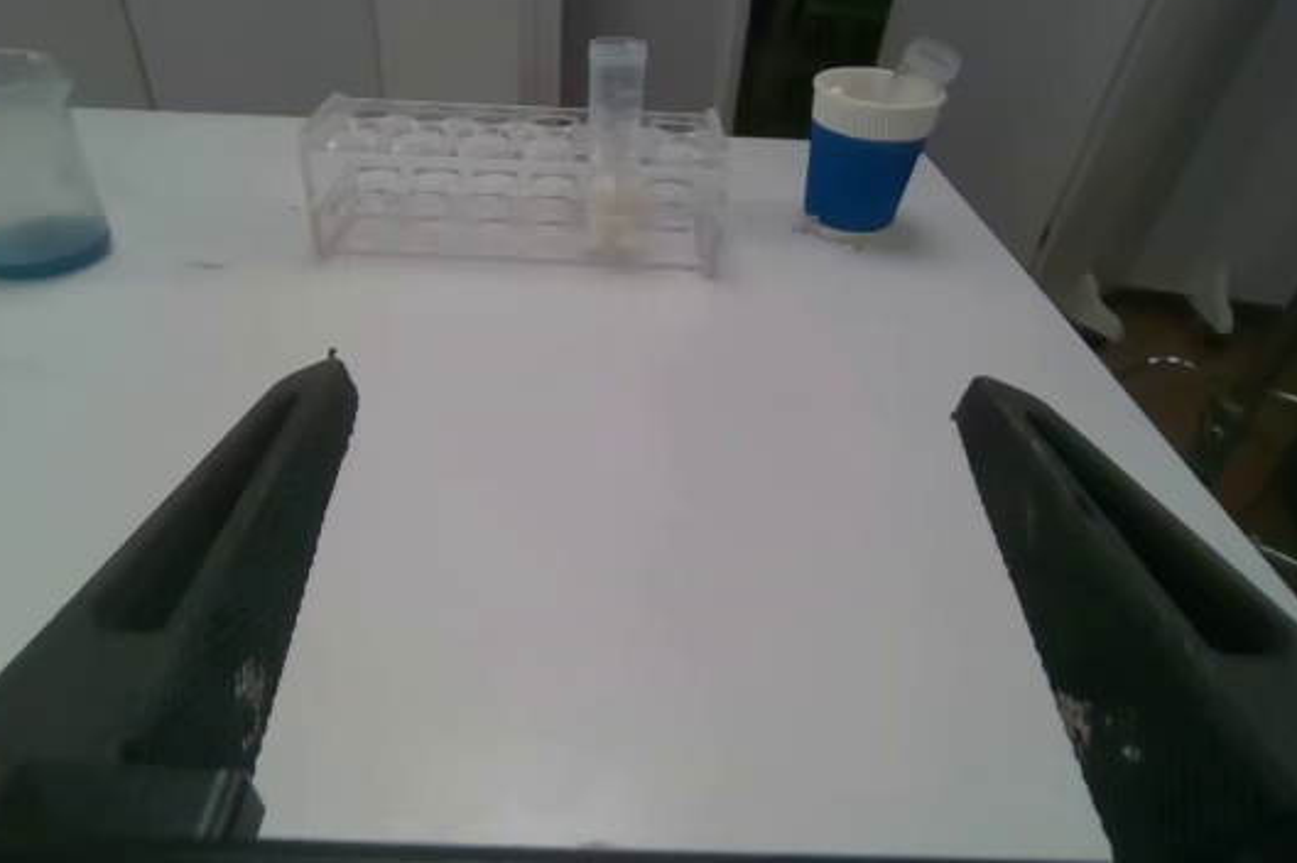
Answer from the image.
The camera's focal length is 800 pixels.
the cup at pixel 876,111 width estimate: 62 mm.
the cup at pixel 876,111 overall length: 103 mm.
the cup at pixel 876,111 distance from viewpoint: 456 mm.
